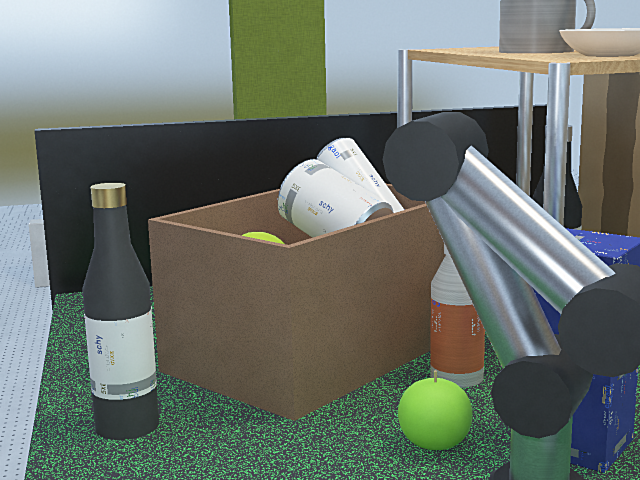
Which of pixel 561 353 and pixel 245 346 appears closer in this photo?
pixel 561 353

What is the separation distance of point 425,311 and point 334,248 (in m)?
0.189

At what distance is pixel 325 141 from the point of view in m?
1.356

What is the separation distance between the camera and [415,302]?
988 millimetres

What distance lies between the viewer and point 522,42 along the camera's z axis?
3.520ft

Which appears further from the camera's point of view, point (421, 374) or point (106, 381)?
point (421, 374)

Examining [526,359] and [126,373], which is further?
[126,373]

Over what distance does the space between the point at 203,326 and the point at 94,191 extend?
200 millimetres

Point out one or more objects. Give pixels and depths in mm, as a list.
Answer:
- bowl [604, 41]: 943 mm

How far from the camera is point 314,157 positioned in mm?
1357

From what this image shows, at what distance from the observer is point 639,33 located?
3.063 ft

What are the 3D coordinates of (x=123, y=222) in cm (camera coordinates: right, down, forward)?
(-17.4, -1.6, 80.0)

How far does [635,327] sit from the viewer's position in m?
0.541

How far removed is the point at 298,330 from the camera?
2.765 feet

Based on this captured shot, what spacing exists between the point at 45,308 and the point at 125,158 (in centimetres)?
217.4

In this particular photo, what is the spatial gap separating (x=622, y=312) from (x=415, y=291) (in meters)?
0.449

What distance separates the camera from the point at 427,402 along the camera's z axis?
30.32 inches

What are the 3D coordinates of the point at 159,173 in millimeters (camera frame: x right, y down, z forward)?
(-233, -97, 1310)
